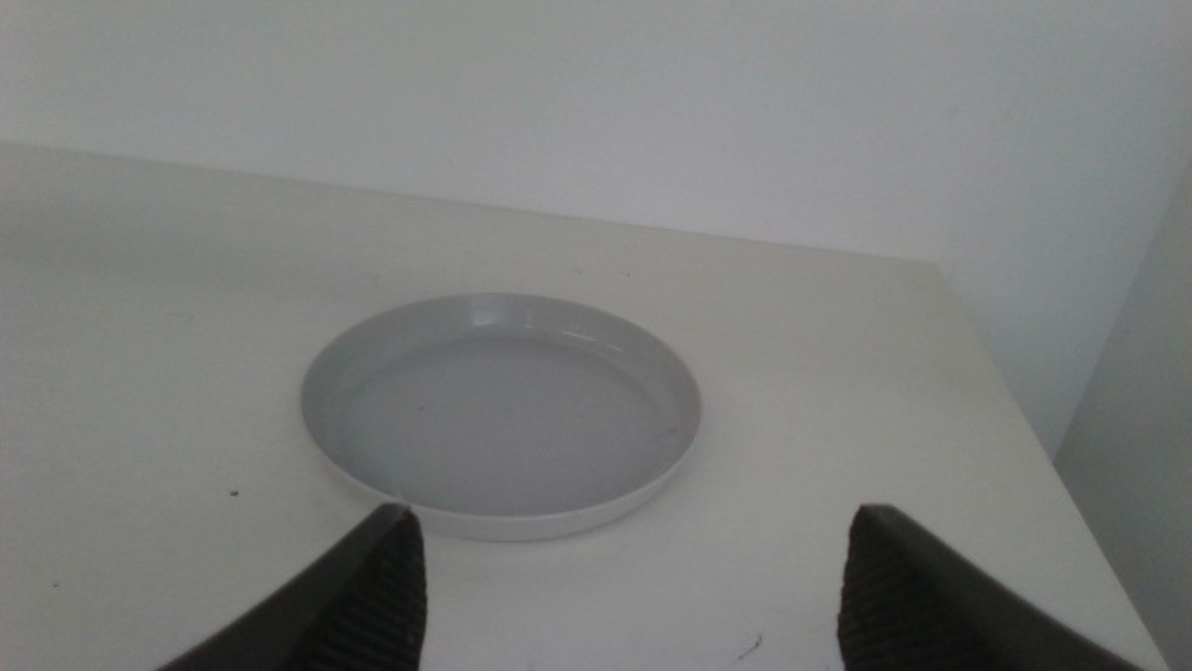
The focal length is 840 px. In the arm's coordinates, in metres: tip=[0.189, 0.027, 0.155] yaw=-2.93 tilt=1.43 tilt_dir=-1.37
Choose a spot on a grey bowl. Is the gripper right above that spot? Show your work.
Grey bowl: pixel (503, 407)
Spot straight below the gripper: below the image
Gap right in the image ≈ -0.040 m
Gap up in the image ≈ 0.260 m
Image right, in the arm's axes = (cos(yaw), sin(yaw)) = (cos(-2.93), sin(-2.93)) = (-0.978, -0.210)
Image up, in the arm's axes = (-sin(yaw), cos(yaw)) = (0.210, -0.978)
Move = gap right × image right + gap up × image up = -0.040 × (-0.978, -0.210) + 0.260 × (0.210, -0.978) = (0.094, -0.246) m
New position = tip + move = (0.189, 0.027) + (0.094, -0.246) = (0.283, -0.219) m
Distance to move = √(0.094² + (-0.246)²) = 0.263 m
Lined up (within 0.02 m)? 0.263 ≥ 0.02, so no
